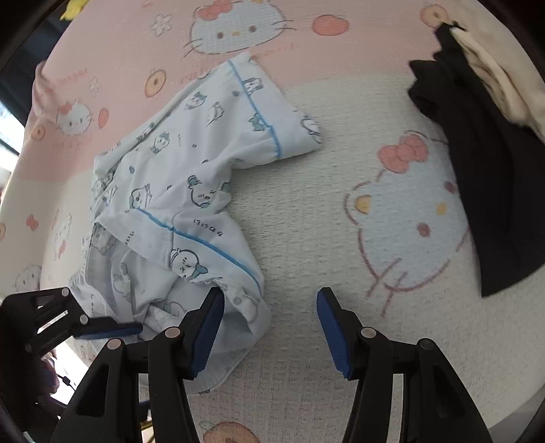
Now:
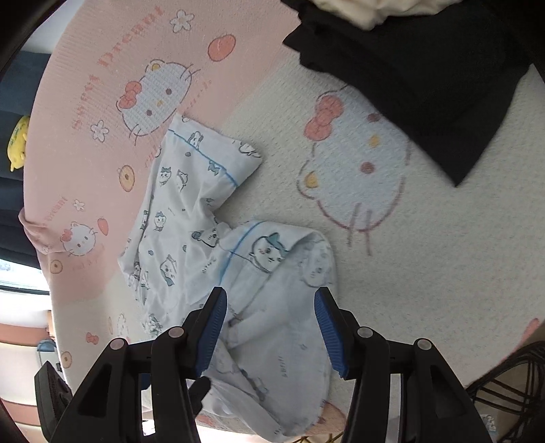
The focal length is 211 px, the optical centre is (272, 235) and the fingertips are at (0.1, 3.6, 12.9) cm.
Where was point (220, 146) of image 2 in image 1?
[277, 105]
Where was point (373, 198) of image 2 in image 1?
[415, 262]
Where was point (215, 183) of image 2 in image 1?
[257, 142]
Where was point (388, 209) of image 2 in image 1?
[422, 281]
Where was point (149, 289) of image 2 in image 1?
[108, 207]
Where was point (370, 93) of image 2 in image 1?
[462, 166]
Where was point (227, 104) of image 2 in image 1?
[306, 74]
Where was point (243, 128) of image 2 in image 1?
[313, 105]
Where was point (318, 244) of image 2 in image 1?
[336, 274]
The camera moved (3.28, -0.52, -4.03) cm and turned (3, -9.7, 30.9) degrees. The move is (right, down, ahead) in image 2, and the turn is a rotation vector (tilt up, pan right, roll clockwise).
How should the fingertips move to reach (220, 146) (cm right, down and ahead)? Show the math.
Match in image 1: (277, 105)
Lens distortion: too large to triangulate
Estimated depth ≈ 22.1 cm
Right of the camera ≈ -6.0 cm
Down from the camera ≈ -10.3 cm
From the fingertips = (right, down, depth) - fingertips = (-6.0, -10.3, 22.1) - (0.1, 3.6, 12.9) = (-6.1, -13.9, 9.2) cm
Is that point where the fingertips would close? no
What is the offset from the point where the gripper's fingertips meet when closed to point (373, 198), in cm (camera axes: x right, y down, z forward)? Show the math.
Match in image 1: (415, 262)
Lens distortion: too large to triangulate
Estimated depth ≈ 13.3 cm
Right of the camera ≈ 7.0 cm
Down from the camera ≈ -2.6 cm
From the fingertips = (right, down, depth) - fingertips = (7.0, -2.6, 13.3) - (0.1, 3.6, 12.9) = (6.9, -6.2, 0.4) cm
Is that point where the fingertips would close? no
